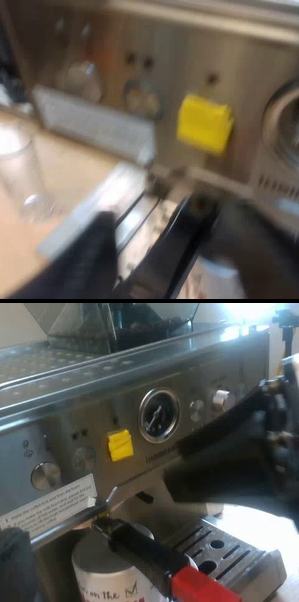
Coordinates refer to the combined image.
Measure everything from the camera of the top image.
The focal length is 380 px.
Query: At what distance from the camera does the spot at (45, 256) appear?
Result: 42.8 cm.
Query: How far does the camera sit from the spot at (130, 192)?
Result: 42.8 cm.
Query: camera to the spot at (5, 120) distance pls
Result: 63.0 cm.
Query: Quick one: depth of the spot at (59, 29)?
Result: 16.2 cm.
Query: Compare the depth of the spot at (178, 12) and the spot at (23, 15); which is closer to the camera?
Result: The spot at (178, 12).
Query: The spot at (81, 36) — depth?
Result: 15.9 cm.
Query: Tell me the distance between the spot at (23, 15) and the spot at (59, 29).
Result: 1.9 cm.
